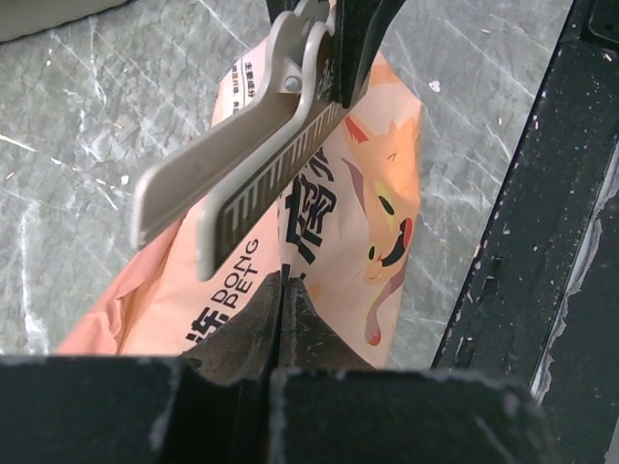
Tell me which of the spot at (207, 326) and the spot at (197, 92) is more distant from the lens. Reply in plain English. Ranking the spot at (207, 326) and the spot at (197, 92) by depth, the farther comes out as the spot at (197, 92).
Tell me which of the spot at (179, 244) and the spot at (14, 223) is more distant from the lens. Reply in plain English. Ranking the spot at (179, 244) and the spot at (14, 223) by depth, the farther comes out as the spot at (14, 223).
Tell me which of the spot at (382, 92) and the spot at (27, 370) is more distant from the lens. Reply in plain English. Ranking the spot at (382, 92) and the spot at (27, 370) by depth, the farther comes out as the spot at (382, 92).
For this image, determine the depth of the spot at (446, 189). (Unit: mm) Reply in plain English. Relative to the camera, the spot at (446, 189) sits at a depth of 314 mm.
